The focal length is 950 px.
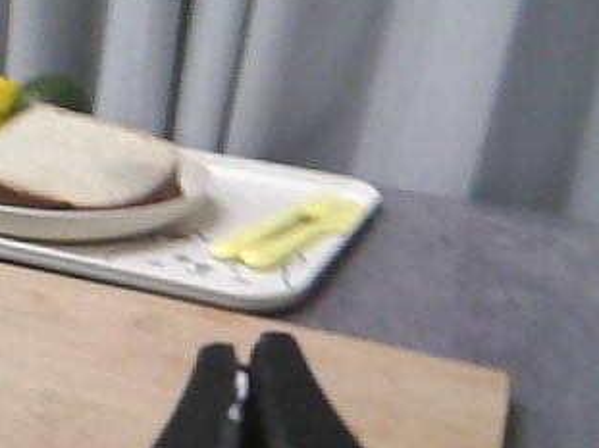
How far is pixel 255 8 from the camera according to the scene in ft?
2.626

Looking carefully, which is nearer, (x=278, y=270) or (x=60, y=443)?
(x=60, y=443)

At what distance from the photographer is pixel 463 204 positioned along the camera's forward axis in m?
0.761

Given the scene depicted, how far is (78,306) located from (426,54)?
438 millimetres

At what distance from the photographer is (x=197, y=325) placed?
0.467 m

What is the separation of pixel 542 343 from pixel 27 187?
315 millimetres

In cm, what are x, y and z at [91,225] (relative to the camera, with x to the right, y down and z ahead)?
(-12.6, 0.1, 56.7)

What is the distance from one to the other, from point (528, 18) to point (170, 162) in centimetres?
32.9

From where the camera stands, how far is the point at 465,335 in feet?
1.751

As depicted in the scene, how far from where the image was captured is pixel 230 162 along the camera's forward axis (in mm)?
774

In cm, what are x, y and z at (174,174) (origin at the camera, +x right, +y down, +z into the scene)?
(-8.1, -3.2, 60.7)

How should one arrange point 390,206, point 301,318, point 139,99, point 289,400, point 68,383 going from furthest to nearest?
point 139,99, point 390,206, point 301,318, point 68,383, point 289,400

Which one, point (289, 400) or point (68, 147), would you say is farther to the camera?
point (68, 147)

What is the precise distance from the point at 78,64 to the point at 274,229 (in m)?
0.372

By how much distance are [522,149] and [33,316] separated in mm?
484

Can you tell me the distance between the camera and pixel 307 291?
562 millimetres

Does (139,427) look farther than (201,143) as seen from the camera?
No

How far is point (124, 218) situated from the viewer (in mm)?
571

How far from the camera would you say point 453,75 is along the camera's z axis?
78.9 cm

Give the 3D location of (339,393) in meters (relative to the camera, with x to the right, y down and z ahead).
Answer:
(0.017, 0.072, 0.417)

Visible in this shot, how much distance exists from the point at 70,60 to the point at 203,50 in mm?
156

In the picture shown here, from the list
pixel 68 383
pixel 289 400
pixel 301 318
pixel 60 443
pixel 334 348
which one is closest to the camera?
pixel 289 400

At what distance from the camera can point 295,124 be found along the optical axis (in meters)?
0.853
